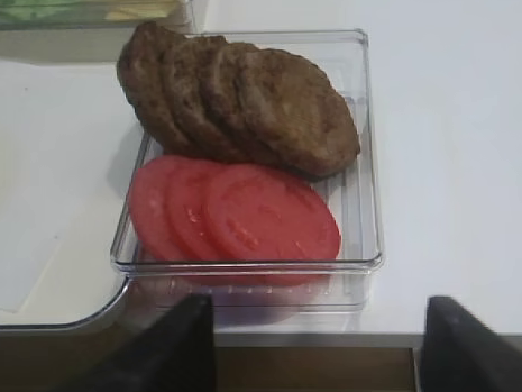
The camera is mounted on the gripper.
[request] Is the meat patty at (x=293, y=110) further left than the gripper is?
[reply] Yes.
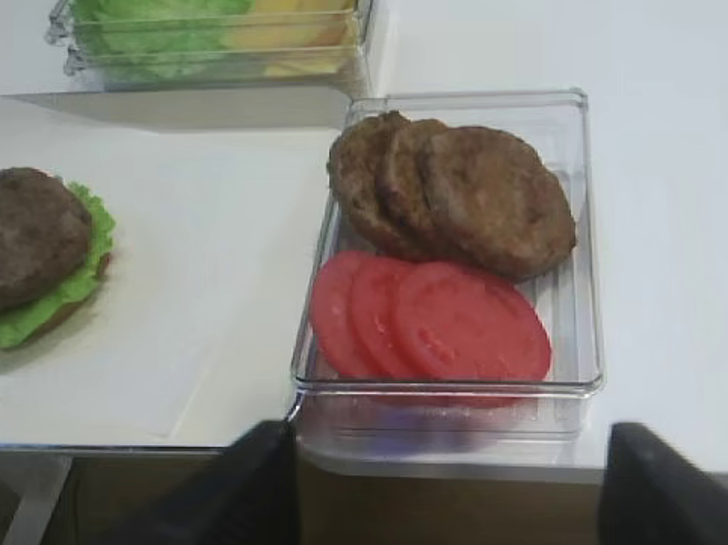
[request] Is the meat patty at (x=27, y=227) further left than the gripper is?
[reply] Yes.
